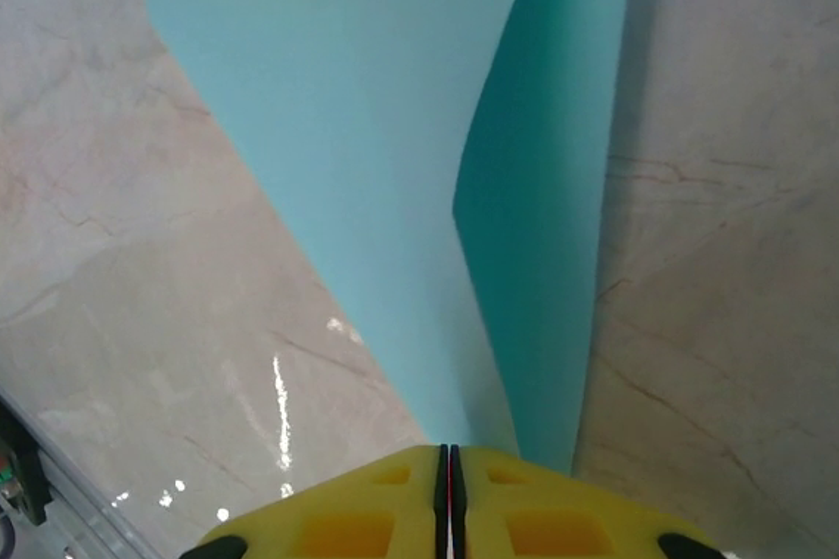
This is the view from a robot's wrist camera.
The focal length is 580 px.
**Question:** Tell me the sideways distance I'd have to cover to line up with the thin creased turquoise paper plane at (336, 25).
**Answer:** 1.7 centimetres to the left.

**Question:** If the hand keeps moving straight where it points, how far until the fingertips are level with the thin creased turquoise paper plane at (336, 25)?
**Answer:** Roughly 2.5 centimetres.

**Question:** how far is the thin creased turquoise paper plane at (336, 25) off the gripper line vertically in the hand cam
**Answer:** 6.5 centimetres up.

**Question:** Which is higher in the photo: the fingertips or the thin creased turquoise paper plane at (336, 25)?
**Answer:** The thin creased turquoise paper plane at (336, 25).

